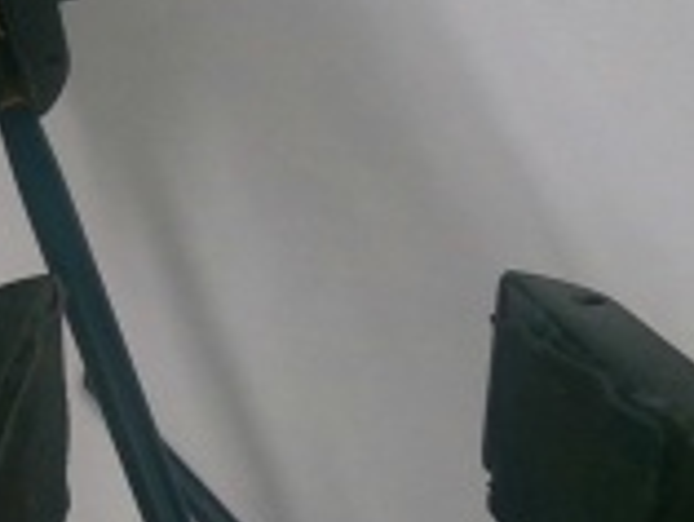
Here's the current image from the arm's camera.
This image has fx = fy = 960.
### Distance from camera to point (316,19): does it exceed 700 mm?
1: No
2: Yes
1

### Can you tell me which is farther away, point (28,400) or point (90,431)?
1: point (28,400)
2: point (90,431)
2

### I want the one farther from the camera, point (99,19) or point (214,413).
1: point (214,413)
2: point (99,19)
2

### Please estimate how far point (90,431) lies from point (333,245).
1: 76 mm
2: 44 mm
1

